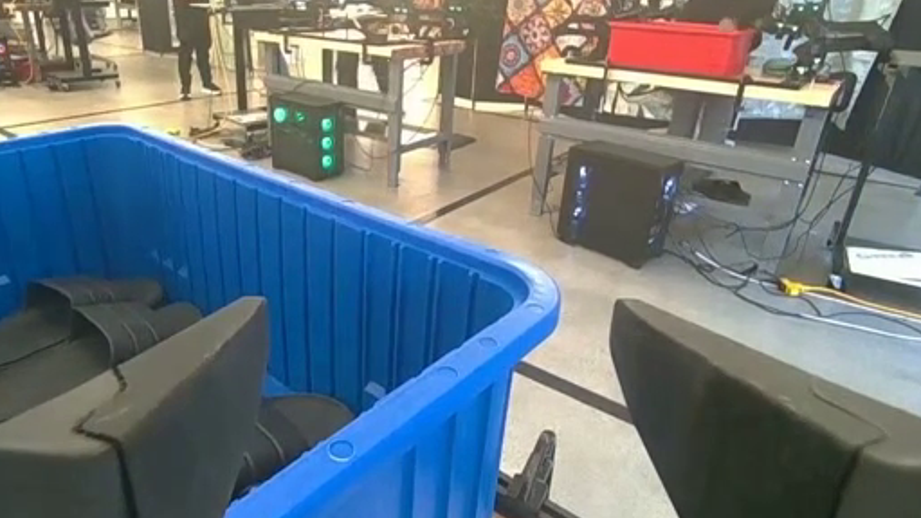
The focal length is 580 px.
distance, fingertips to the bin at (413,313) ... 29 cm
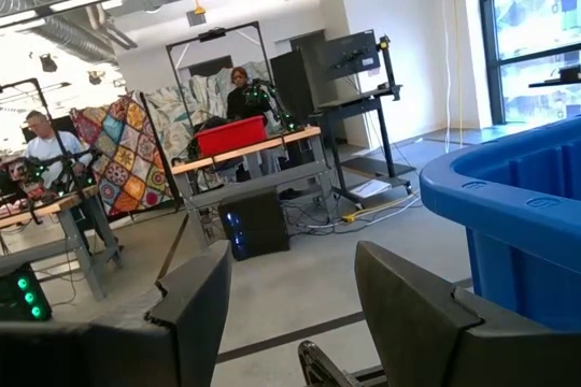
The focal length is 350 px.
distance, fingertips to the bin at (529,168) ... 18 cm
